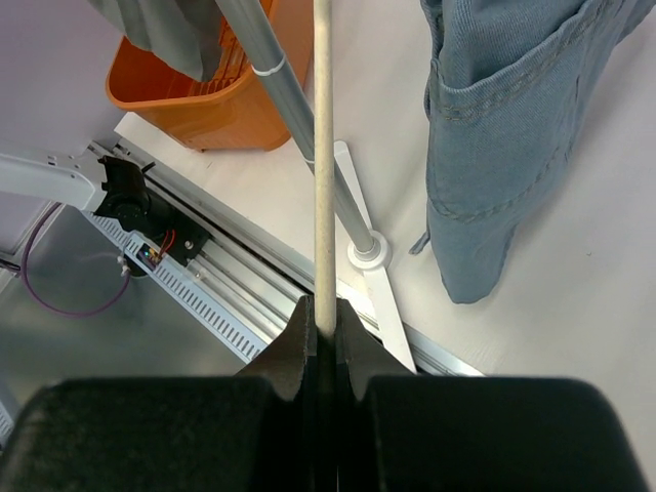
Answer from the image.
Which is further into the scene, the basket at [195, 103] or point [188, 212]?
Point [188, 212].

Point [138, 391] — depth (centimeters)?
~3.3 cm.

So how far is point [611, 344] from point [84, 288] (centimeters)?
~81.0 cm.

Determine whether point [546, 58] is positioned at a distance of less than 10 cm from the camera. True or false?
False.

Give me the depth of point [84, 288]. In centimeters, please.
~72.3 cm.

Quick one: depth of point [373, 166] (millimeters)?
~601 mm.

